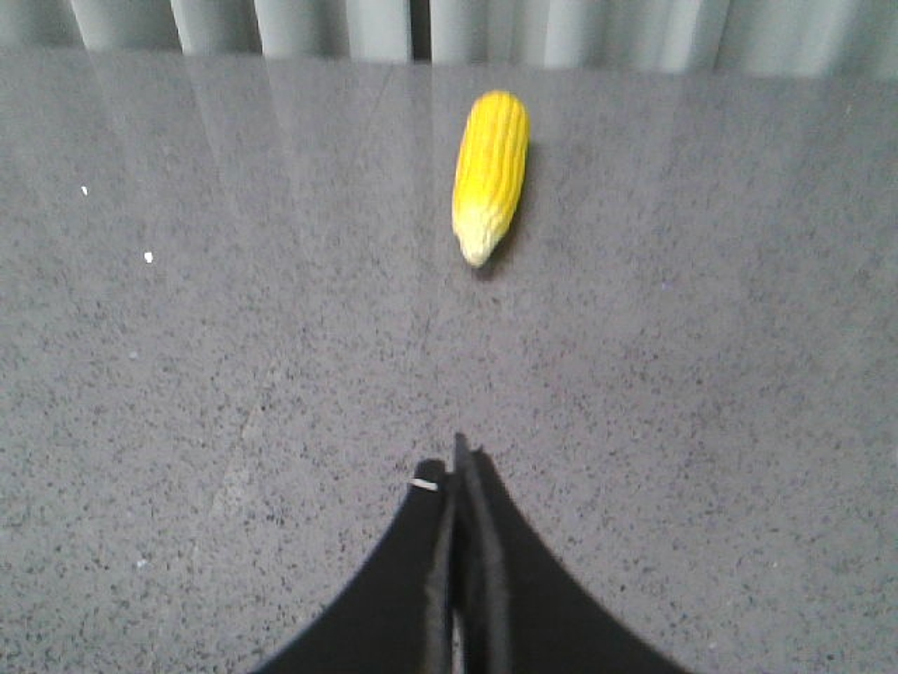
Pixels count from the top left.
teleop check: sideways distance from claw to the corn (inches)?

right: 1.2 inches

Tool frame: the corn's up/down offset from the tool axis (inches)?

up: 1.0 inches

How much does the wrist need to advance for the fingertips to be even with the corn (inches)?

15.8 inches

